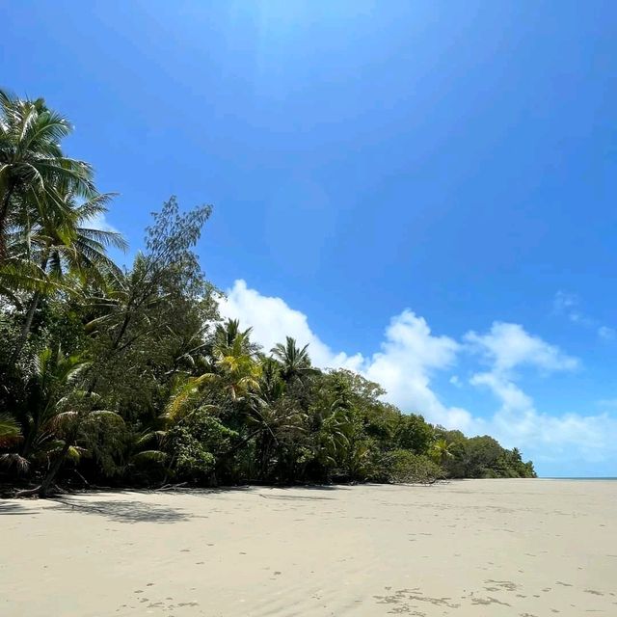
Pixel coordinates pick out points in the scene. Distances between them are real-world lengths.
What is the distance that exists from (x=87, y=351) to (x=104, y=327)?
3.60 ft

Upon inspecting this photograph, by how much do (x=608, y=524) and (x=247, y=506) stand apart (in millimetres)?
11451

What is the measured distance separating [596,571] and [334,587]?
15.5 feet

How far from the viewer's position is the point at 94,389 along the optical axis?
1441 cm

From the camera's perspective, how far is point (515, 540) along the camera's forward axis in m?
10.5

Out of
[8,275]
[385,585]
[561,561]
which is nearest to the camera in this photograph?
[385,585]

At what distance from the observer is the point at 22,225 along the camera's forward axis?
1546 centimetres

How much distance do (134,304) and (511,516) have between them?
14.2 metres

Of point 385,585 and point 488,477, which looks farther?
point 488,477

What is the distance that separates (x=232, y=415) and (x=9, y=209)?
1774cm

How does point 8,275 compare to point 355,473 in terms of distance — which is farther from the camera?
point 355,473

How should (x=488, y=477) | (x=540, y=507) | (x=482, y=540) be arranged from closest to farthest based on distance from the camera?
(x=482, y=540), (x=540, y=507), (x=488, y=477)

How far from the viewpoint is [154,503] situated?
15.4 meters

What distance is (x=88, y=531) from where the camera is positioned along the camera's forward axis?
8.92m

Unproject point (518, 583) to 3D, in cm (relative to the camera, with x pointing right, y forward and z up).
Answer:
(277, 635, -363)

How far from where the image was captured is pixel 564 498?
94.1 ft

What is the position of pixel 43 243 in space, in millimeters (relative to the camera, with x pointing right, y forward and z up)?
(-9846, 17906, 2421)

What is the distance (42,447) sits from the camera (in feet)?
51.9

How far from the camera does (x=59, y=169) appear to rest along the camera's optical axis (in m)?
12.8

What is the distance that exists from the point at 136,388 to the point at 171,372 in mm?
10581

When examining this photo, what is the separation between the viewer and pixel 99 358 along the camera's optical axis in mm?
14109

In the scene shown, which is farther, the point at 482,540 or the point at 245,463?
the point at 245,463

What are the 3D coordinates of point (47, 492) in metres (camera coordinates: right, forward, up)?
(-8.24, 15.21, -5.80)
